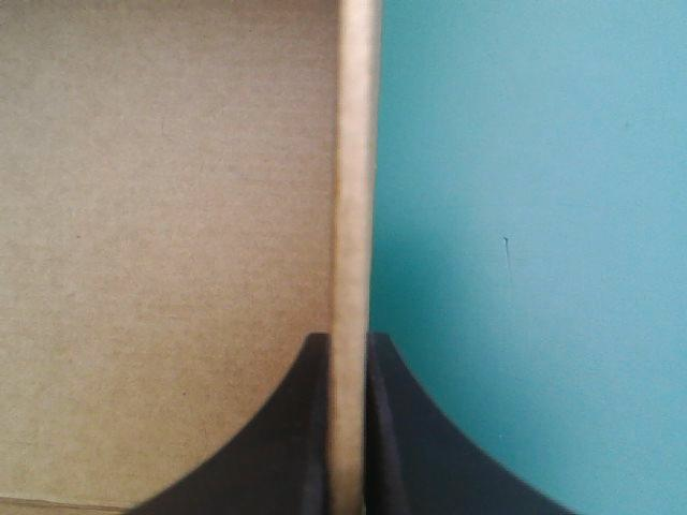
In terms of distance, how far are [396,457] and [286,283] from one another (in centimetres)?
9.7

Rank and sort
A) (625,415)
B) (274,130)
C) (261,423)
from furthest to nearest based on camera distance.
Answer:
(625,415) > (274,130) > (261,423)

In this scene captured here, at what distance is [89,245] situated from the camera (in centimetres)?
17.1

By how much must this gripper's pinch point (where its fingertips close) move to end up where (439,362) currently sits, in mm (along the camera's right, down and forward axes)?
(49, 35, 151)

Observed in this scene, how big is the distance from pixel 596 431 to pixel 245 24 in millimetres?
232

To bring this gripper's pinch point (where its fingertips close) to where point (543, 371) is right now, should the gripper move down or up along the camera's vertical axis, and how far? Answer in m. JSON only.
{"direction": "down", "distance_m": 0.036}

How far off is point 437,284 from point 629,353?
95 millimetres

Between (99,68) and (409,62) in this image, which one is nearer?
(99,68)

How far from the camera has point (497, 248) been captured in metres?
0.280

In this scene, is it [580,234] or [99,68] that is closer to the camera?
[99,68]

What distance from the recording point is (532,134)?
288mm

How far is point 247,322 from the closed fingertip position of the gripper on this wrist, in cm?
5.5

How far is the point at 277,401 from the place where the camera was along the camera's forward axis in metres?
0.088

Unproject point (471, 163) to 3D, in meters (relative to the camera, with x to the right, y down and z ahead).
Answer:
(0.071, -0.038, 0.293)

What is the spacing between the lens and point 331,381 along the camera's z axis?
91mm

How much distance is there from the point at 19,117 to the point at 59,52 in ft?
0.081

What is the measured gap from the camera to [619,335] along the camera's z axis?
256mm

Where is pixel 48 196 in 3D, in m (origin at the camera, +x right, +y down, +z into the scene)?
(-0.094, -0.011, 0.171)

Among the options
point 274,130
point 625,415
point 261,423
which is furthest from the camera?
point 625,415

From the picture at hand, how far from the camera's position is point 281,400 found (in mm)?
89

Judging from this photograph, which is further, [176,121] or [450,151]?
[450,151]

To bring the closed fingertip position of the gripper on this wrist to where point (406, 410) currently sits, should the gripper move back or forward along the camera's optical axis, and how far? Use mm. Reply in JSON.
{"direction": "back", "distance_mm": 36}

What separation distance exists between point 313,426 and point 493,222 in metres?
0.222

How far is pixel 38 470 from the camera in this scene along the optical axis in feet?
0.588

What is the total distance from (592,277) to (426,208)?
0.090 m

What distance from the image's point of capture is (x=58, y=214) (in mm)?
171

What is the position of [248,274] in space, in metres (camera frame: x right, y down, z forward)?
(-0.029, 0.013, 0.166)
